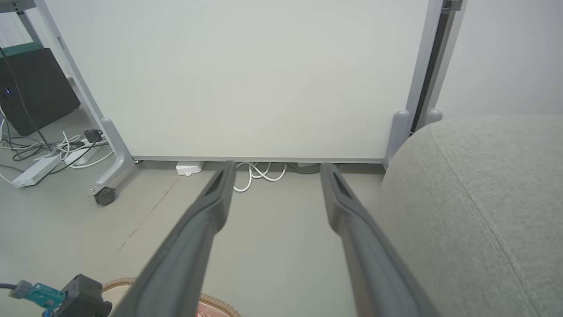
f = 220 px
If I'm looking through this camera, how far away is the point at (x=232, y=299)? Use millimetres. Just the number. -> 454
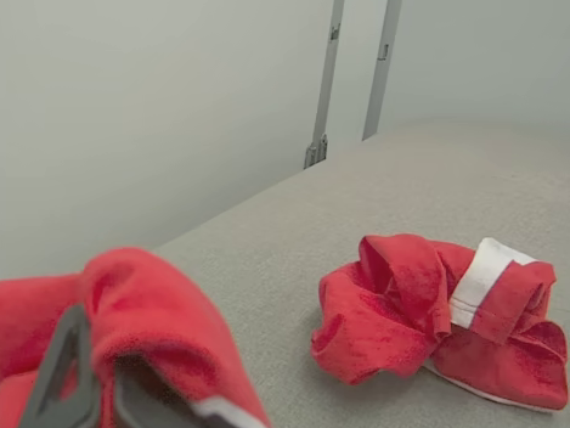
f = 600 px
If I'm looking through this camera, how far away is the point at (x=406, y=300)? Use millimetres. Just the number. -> 497
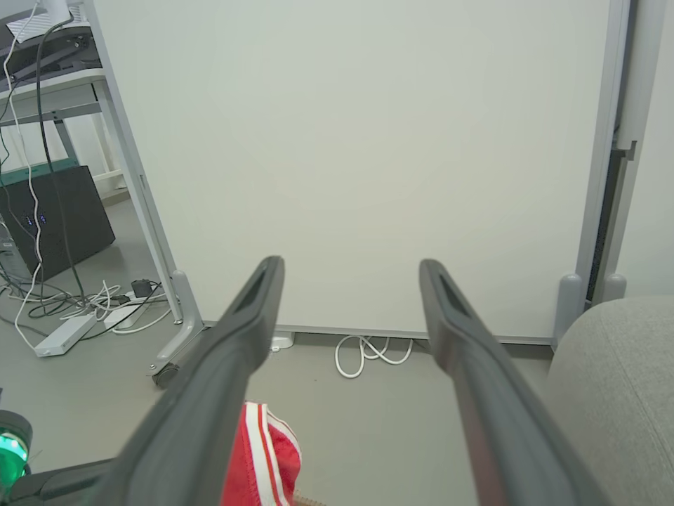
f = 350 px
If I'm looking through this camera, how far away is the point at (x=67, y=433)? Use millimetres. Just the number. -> 794
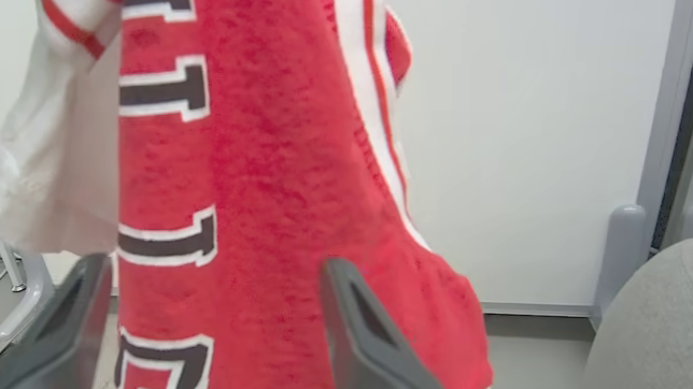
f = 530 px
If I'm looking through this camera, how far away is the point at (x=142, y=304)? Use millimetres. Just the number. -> 100
